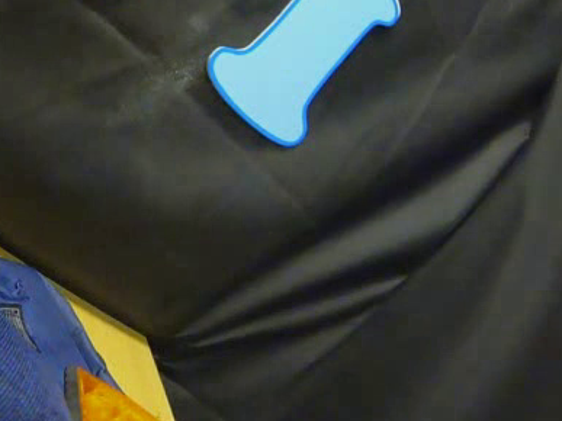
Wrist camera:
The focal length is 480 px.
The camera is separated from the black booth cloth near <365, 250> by 74.8 cm.
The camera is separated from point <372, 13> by 58.7 cm.
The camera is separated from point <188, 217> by 57.8 cm.
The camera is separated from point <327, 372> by 80.4 cm.
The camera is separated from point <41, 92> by 42.5 cm.
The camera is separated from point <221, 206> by 59.3 cm.
